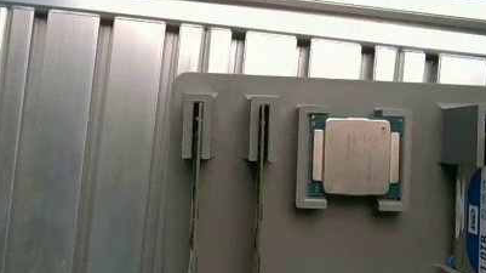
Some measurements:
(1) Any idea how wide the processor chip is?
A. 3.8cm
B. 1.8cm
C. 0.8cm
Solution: A
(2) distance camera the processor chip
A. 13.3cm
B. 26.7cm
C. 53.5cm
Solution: B
